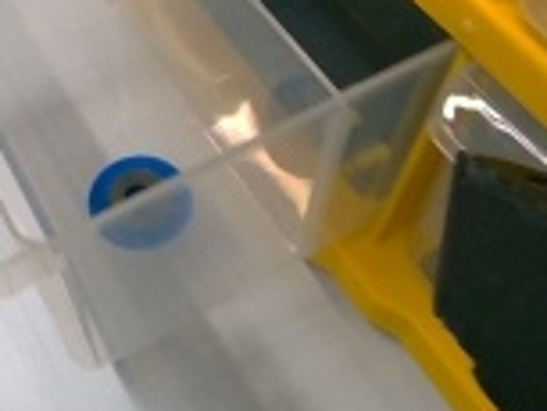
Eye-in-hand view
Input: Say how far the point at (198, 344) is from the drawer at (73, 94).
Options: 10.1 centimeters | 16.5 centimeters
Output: 10.1 centimeters
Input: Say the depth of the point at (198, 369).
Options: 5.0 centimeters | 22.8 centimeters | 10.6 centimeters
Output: 22.8 centimeters
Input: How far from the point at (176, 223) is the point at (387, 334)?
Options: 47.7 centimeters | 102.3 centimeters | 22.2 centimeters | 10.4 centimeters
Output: 10.4 centimeters
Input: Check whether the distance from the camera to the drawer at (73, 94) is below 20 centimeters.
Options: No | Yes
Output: No
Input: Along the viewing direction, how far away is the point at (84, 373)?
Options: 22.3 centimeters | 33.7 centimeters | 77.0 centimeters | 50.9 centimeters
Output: 22.3 centimeters
